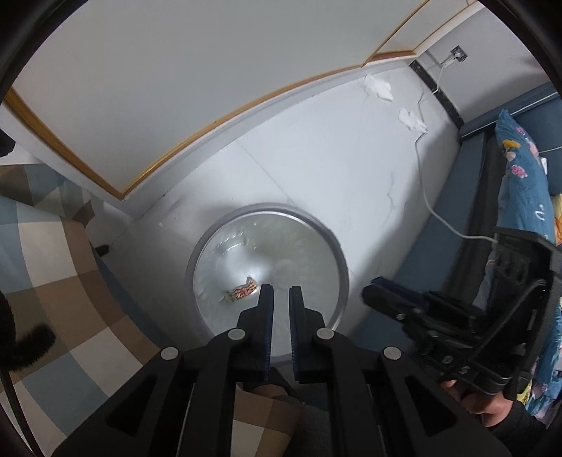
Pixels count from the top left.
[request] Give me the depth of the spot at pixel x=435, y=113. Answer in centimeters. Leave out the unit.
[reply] 79.2
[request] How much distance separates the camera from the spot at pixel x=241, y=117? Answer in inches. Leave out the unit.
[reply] 15.5
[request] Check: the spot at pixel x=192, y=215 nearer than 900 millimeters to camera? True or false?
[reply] true
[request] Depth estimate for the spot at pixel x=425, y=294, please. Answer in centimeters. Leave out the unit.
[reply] 16.1
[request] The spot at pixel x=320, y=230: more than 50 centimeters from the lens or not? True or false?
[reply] false
